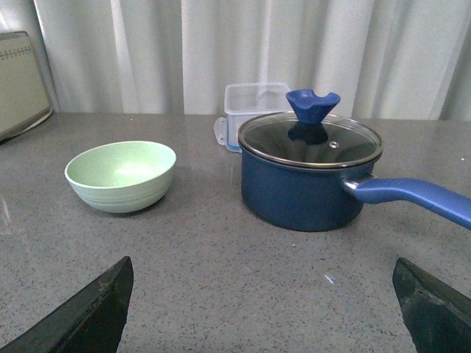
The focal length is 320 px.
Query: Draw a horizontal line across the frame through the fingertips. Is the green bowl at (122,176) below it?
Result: no
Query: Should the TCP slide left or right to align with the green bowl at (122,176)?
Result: left
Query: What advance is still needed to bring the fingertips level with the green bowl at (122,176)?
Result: 13.0 in
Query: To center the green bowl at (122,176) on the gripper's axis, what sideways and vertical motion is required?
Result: 6.5 in left; 5.3 in down
